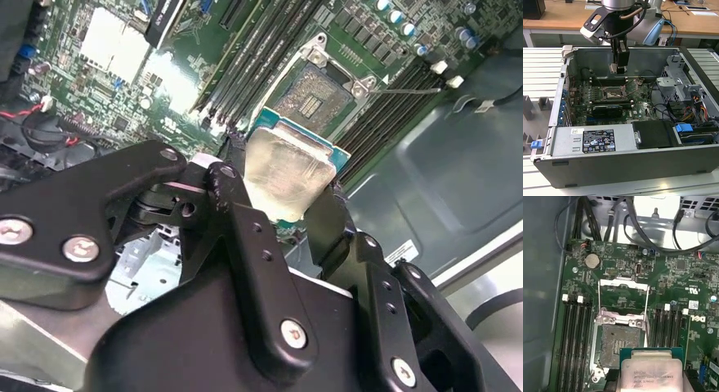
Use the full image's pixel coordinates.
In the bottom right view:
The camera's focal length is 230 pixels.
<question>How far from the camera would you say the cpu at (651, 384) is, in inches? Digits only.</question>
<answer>6.1</answer>
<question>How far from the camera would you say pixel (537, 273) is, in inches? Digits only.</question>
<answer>9.9</answer>
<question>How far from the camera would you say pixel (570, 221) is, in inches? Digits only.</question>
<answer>12.9</answer>
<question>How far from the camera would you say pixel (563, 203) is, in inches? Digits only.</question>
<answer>11.8</answer>
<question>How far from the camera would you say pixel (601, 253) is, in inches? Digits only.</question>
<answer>12.5</answer>
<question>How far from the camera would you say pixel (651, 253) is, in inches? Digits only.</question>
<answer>12.0</answer>
